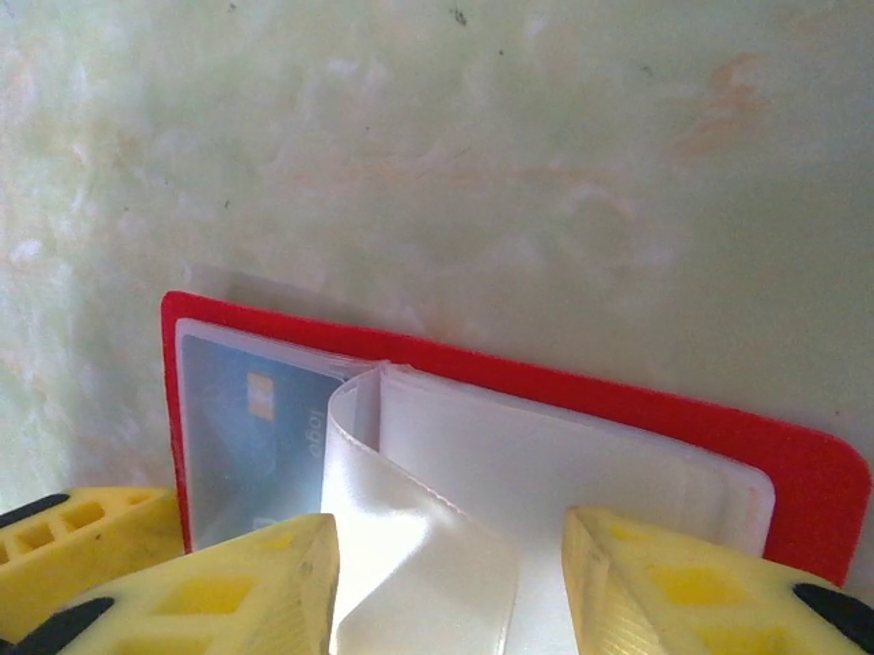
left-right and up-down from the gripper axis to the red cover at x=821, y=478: Right 5 centimetres; up 2 centimetres.
